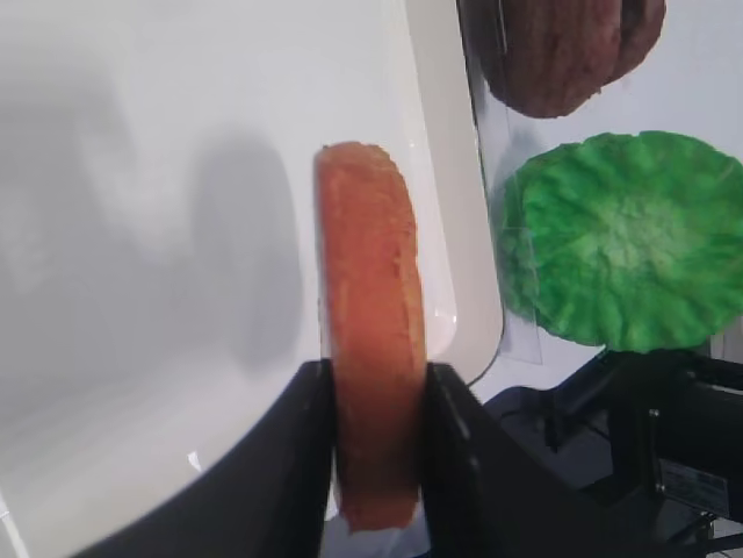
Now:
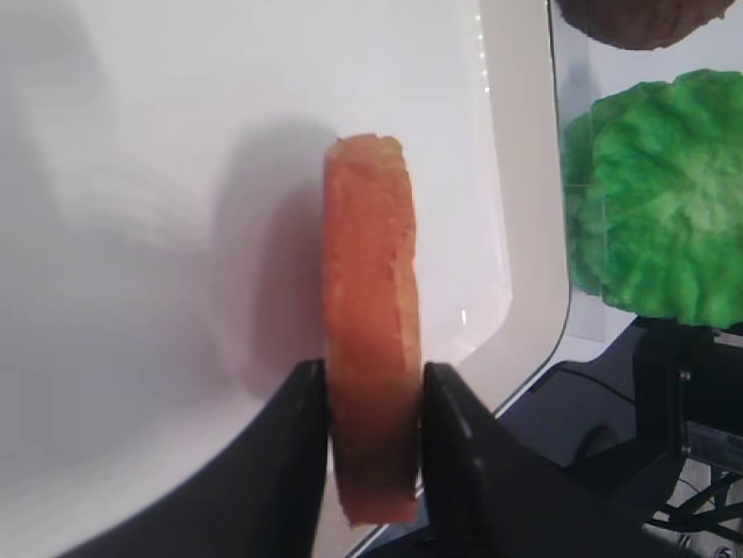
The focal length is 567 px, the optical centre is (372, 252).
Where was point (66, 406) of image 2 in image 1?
[70, 370]
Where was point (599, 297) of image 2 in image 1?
[534, 323]
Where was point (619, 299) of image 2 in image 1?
[557, 328]
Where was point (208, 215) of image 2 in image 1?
[184, 237]
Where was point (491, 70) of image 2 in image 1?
[429, 133]
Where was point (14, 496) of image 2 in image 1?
[28, 433]
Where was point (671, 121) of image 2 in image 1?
[585, 174]
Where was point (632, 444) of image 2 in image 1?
[609, 481]
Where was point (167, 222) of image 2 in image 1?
[153, 241]
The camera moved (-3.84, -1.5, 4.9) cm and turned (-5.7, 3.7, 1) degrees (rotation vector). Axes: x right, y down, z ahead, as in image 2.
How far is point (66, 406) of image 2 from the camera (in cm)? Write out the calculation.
Same point in image 1: (70, 370)
Lens distortion: small
With the camera's turn undone = (70, 370) rotated by (5.7, -3.7, -1) degrees = (28, 321)
Parallax in y = 321 - 406 = -85 px
Pixels from centre = 321 - 252 = 69 px
Depth = (focal length * move down - pixels from centre * move ahead) / parallax = (567 * (-1.5) - 69 * 4.9) / (-85) = (-850.5 - 338.1) / (-85) = -1188.6 / (-85) = 14.0 cm
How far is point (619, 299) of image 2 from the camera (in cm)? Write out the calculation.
Same point in image 1: (557, 328)
Lens distortion: small
With the camera's turn undone = (557, 328) rotated by (5.7, -3.7, -1) degrees = (517, 267)
Parallax in x = 517 - 619 = -102 px
Pixels from centre = 517 - 372 = 145 px
Depth = (focal length * move right - pixels from centre * move ahead) / parallax = (567 * (-3.84) - 145 * 4.9) / (-102) = (-2177.28 - 710.5) / (-102) = -2887.78 / (-102) = 28.3 cm
